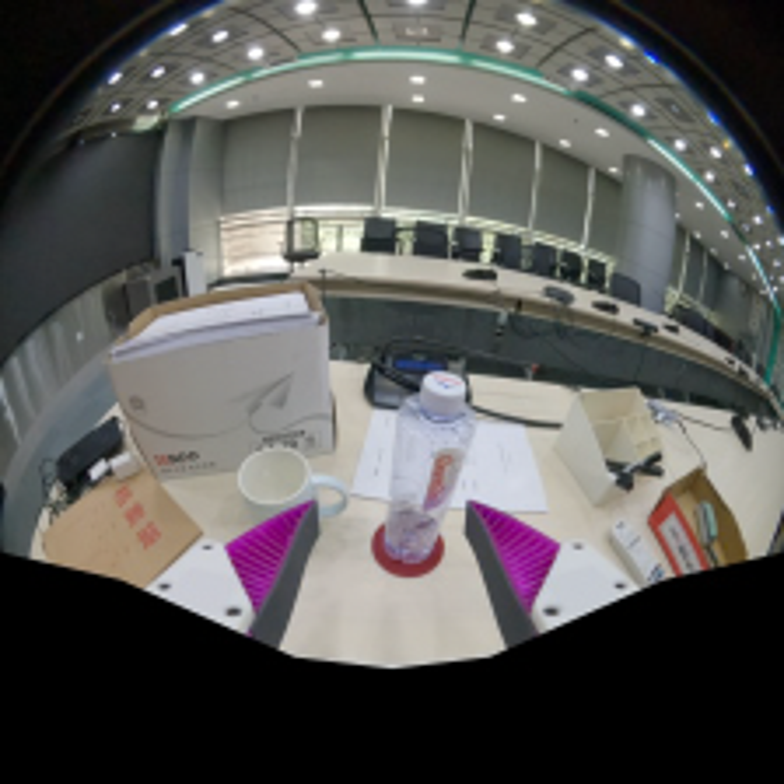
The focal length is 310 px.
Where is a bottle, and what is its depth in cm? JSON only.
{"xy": [435, 428], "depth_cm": 21.3}
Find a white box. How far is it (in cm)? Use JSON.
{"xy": [190, 411], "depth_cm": 33.1}
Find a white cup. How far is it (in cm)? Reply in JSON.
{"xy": [274, 481], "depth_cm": 35.3}
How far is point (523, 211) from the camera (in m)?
4.371
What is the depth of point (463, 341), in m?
2.073
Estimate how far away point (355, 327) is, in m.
1.997
